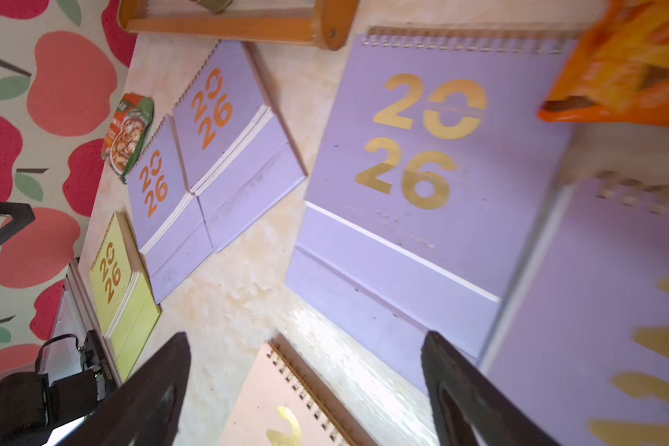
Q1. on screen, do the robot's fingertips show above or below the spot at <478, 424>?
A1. Above.

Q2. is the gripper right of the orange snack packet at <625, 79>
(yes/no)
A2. No.

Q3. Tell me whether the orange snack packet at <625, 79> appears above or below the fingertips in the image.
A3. Above.

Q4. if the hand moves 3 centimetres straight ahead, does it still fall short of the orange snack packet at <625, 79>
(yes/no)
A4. Yes.

